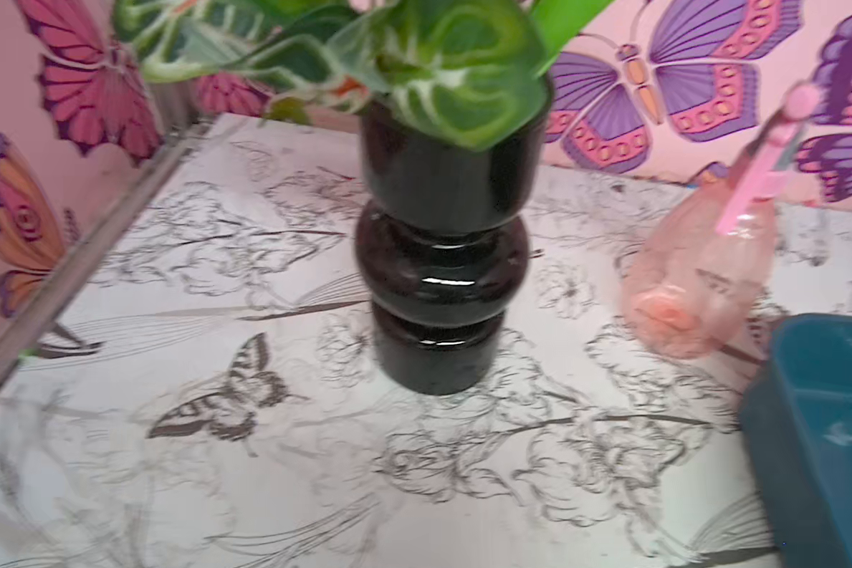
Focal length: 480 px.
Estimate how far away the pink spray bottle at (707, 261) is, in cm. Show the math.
Real span ≈ 17.3 cm
Opposite edges: (648, 347), (803, 126)
Apparent span = √((803 - 648)² + (347 - 126)²) = 270 px
Depth = focal length × real span / apparent span = 480 × 17.3 / 270 = 30.8 cm
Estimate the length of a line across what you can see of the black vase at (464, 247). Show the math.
Real span ≈ 9.8 cm
Opposite edges: (356, 242), (529, 250)
Apparent span = √((529 - 356)² + (250 - 242)²) = 173 px
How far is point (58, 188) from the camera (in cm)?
41.5
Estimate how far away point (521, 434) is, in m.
0.32
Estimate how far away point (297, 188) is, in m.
0.45
